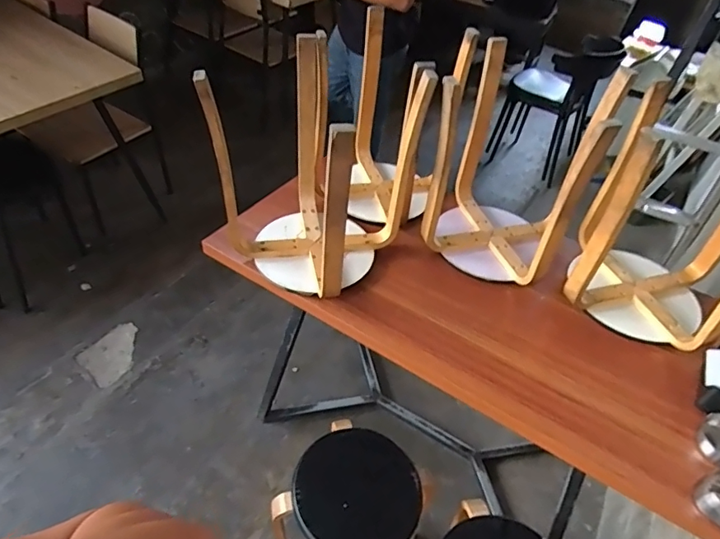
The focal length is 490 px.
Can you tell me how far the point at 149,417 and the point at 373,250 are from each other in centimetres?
103.9

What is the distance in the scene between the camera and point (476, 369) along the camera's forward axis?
3.275 ft

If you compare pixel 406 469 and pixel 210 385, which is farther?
pixel 210 385

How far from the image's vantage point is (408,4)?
1.91 meters

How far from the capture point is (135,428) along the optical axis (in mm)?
1634

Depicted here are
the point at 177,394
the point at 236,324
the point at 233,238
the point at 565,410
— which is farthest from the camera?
the point at 236,324

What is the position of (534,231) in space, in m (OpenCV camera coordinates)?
(0.446, -0.098, 1.270)

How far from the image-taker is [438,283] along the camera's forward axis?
1164mm

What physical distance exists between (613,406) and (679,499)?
0.18m

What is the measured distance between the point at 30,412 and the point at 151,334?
465 millimetres

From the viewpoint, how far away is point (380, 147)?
2.52 m

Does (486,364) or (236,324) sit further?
(236,324)

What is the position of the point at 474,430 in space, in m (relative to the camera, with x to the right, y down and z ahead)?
(0.383, 0.544, 1.676)

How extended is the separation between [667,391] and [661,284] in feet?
0.95

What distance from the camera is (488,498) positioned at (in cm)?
149.9

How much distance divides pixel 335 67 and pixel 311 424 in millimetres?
1607

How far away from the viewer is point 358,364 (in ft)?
5.90

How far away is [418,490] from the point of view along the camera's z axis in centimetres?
109.2

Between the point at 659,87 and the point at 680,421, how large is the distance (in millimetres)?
670

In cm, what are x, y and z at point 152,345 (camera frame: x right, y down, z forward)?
(-79.7, 29.0, 185.8)

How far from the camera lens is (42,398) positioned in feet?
5.50

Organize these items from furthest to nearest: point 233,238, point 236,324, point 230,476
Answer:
point 236,324
point 230,476
point 233,238

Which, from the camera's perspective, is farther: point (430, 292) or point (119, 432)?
point (119, 432)
